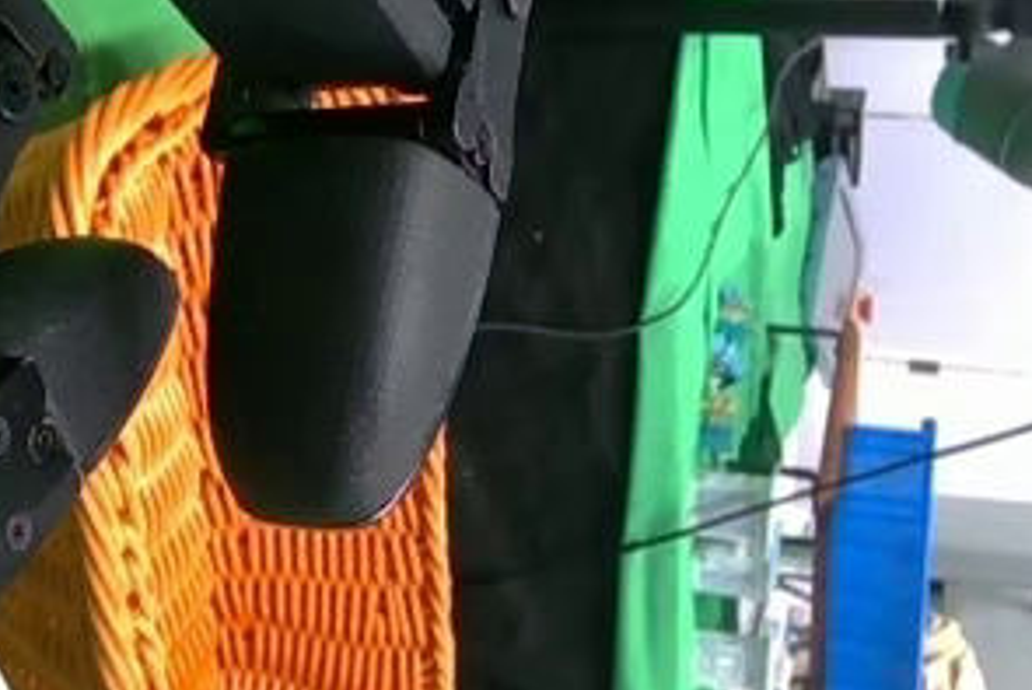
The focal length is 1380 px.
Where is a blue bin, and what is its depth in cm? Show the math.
Position in the image: (886, 516)
Edge pixels: (827, 586), (928, 592)
Apparent span = √((928 − 827)² + (592 − 586)²) = 101 px
Actual span ≈ 7.6 cm
Distance = focal length × actual span / apparent span = 1380 × 7.6 / 101 = 103.8 cm
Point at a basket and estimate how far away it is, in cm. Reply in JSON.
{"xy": [232, 684], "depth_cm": 50.7}
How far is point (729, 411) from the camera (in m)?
1.067
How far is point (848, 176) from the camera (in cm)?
179.9
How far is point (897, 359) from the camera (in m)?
2.147
